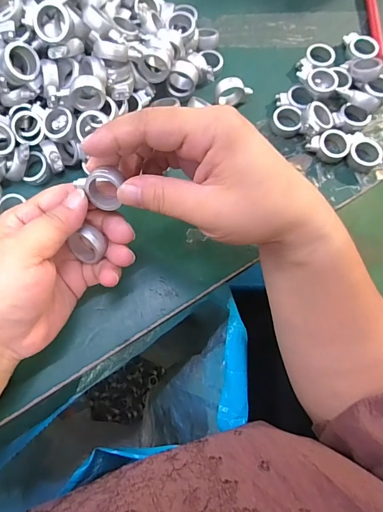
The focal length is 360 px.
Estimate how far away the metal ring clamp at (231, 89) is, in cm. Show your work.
Edge pixels: (214, 91), (253, 91)
True span ≈ 3.3 cm
Span in pixels = 253 - 214 = 39 px
Distance from the camera = focal length * true span / span in pixels = 360 * 3.3 / 39 = 30.5 cm
